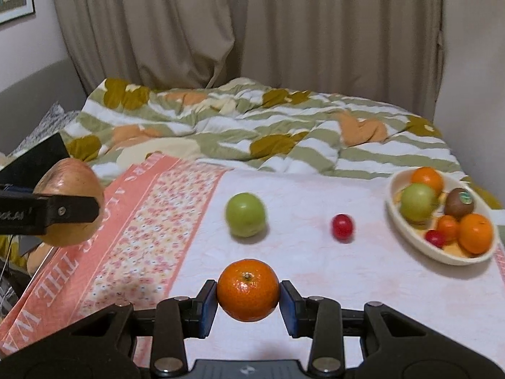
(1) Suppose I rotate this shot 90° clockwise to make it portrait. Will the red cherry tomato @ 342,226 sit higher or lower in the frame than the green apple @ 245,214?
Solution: lower
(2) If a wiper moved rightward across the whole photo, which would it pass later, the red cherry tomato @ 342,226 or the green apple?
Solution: the red cherry tomato
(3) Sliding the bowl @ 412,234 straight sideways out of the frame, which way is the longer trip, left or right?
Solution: left
